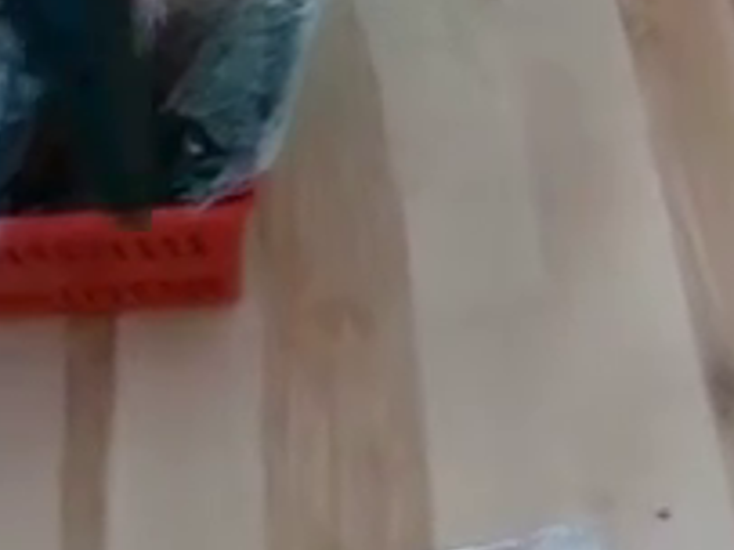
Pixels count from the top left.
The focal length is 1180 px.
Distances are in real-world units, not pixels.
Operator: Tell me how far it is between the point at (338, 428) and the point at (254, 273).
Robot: 6.3 centimeters
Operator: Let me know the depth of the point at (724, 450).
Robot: 33.6 centimeters
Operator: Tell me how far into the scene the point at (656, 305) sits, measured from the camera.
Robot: 36.8 centimeters
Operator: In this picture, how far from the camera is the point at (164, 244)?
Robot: 34.3 centimeters
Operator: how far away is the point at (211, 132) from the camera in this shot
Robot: 32.9 centimeters
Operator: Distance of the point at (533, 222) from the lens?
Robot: 39.1 centimeters
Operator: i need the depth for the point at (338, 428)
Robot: 35.0 centimeters
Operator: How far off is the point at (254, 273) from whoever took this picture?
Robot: 38.6 centimeters
